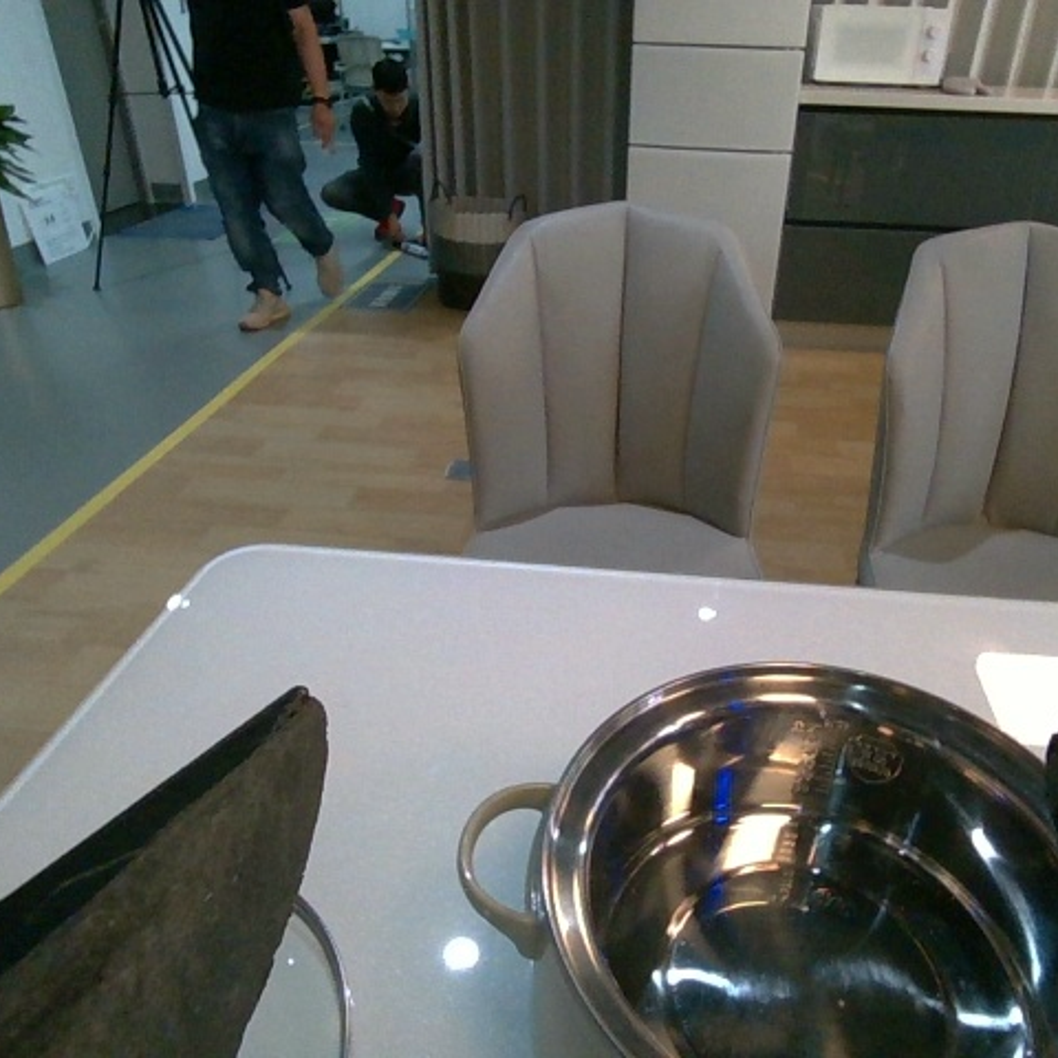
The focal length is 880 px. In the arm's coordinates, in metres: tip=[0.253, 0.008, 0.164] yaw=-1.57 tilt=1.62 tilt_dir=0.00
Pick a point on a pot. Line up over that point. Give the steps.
Pot: pixel (803, 862)
Where the gripper would land: below the image
Offset right in the image ~ 0.105 m
Offset up in the image ~ 0.247 m
Image right, in the arm's axes = (cos(yaw), sin(yaw)) = (cos(-1.57), sin(-1.57)) = (0.001, -1.000)
Image up, in the arm's axes = (-sin(yaw), cos(yaw)) = (1.000, 0.001)
Move = offset right * image right + offset up * image up = 0.105 * (0.001, -1.000) + 0.247 * (1.000, 0.001) = (0.247, -0.105) m
Goal = tip + move = (0.253, 0.008) + (0.247, -0.105) = (0.500, -0.097) m
Distance to move = sqrt(0.247**2 + (-0.105)**2) = 0.268 m
Already lined up (within 0.02 m)? 0.268 >= 0.02, so no
